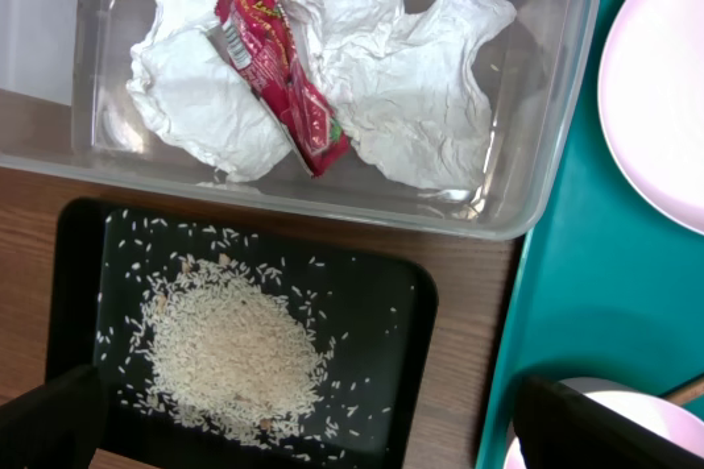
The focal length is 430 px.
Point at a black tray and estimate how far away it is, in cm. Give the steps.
Pixel: (373, 283)
Opposite edges: (52, 319), (416, 391)
Size in the image = sqrt((416 - 52)^2 + (391 - 319)^2) = 371 px
Physical size ≈ 27.5 cm
Distance from the camera = focal length * physical size / size in the image = 430 * 27.5 / 371 = 31.9 cm
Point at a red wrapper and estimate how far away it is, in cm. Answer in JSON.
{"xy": [260, 38], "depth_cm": 26.9}
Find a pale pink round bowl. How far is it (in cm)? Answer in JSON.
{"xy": [667, 59], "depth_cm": 24.6}
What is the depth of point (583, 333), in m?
0.28
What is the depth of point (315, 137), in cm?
26.6
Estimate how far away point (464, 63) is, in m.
0.26
